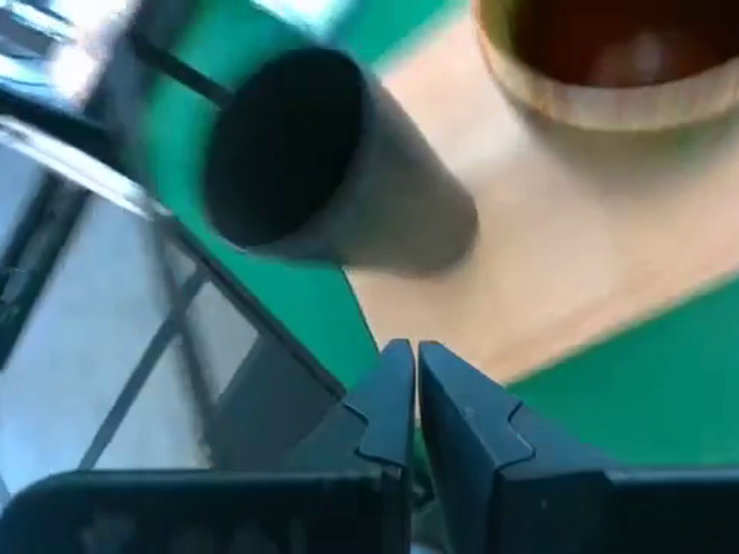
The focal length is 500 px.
Order the spot at (276, 62) and the spot at (721, 302) by distance to the camera: which is closest?
=> The spot at (276, 62)
How far off is the dark cup seen at (305, 154) from whoever took this picture?
=> 219 mm
Along the viewing direction, how far away is the spot at (65, 245)?
=> 577 mm
